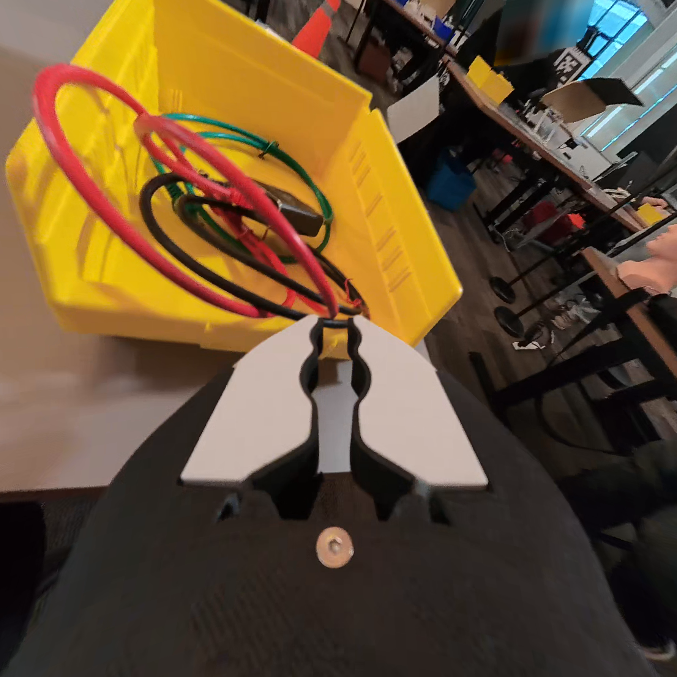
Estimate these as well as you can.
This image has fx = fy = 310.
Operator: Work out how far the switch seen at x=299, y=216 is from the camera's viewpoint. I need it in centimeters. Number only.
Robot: 24.9
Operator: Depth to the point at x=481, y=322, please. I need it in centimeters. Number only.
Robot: 188.3
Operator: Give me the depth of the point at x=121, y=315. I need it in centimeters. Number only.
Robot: 14.3
